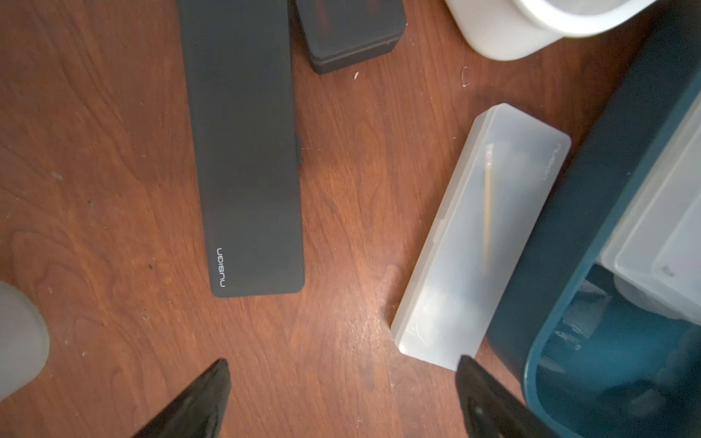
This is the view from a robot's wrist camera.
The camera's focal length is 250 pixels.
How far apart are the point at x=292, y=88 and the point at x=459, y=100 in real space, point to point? 13.6 cm.
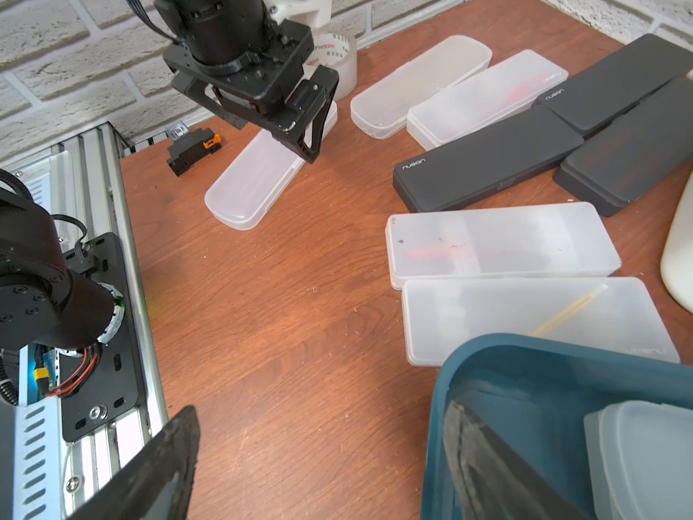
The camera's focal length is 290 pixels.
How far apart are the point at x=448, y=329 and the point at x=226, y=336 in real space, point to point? 20.8 cm.
